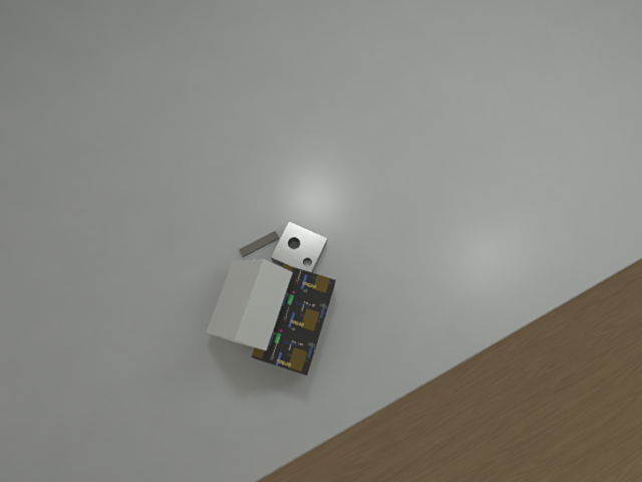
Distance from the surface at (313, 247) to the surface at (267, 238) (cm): 7.5
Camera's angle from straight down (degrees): 17
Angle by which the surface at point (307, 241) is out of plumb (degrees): 90
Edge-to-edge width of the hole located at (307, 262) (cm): 1.3
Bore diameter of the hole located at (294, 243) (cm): 1.9
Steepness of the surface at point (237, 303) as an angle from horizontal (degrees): 54
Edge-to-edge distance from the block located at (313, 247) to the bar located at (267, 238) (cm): 0.6
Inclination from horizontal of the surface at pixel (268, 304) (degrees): 36
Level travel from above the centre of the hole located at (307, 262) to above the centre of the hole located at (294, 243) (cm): 3.5
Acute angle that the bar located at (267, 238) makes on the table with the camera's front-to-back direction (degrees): 59
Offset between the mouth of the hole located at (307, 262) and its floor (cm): 1.3
